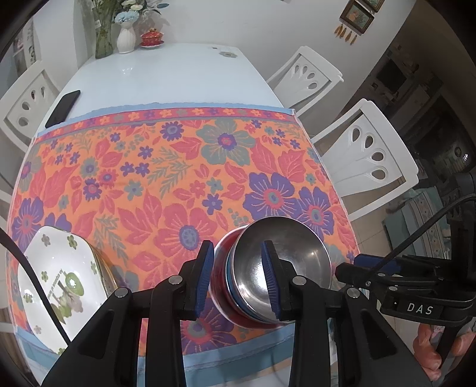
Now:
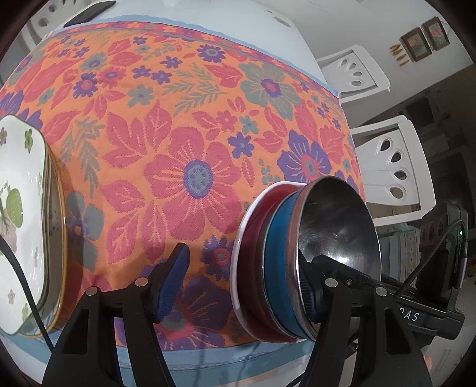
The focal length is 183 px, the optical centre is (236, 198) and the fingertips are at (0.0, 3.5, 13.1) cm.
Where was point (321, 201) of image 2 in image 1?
[266, 232]
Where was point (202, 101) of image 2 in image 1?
[176, 180]
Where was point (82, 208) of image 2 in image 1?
[122, 274]
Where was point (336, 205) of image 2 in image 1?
[279, 231]
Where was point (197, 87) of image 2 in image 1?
[170, 169]
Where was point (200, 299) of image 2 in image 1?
[211, 312]
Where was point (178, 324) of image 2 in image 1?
[201, 332]
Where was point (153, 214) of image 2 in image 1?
[168, 267]
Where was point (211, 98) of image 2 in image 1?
[183, 174]
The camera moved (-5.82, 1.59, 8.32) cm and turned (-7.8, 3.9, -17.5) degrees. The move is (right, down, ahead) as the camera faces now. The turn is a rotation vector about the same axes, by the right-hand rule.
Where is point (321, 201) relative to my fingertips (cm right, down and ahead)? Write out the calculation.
Same point in image 1: (266, 232)
Lens distortion: too large to triangulate
Depth by eye ≈ 14.2 cm
Right of the camera ≈ 7.2 cm
Down from the camera ≈ 0.2 cm
From the fingertips = (right, down, depth) - fingertips = (7.2, 0.2, 14.2) - (0.0, 3.5, 13.1) = (7.2, -3.3, 1.1) cm
Between the fingers? no
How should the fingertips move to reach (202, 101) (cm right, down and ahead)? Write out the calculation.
Same point in image 1: (176, 180)
Lens distortion: too large to triangulate
Depth by eye ≈ 19.6 cm
Right of the camera ≈ -4.1 cm
Down from the camera ≈ -11.7 cm
From the fingertips = (right, down, depth) - fingertips = (-4.1, -11.7, 19.6) - (0.0, 3.5, 13.1) = (-4.1, -15.2, 6.5) cm
Between the fingers? no
